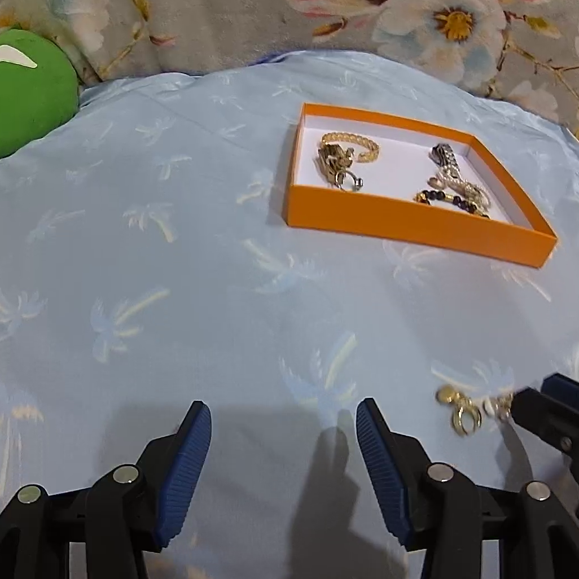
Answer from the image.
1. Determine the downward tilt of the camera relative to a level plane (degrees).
46
